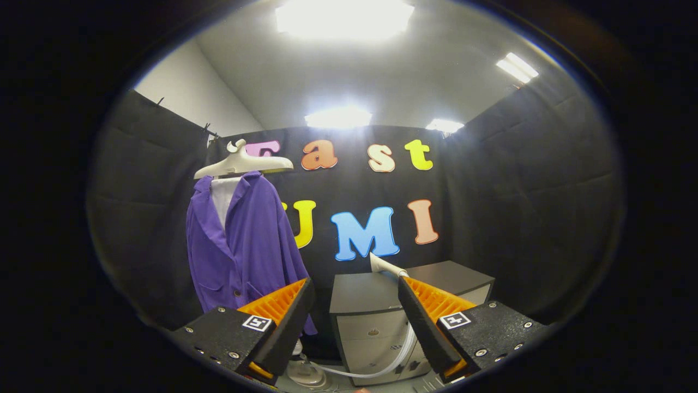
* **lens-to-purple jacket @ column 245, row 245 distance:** 0.395 meters
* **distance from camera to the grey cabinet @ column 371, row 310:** 0.380 meters
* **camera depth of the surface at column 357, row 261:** 0.939 meters
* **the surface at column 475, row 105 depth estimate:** 2.395 meters
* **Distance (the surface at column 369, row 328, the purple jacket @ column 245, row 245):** 0.422 meters
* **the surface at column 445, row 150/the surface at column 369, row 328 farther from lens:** The surface at column 445, row 150
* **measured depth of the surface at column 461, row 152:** 1.071 meters
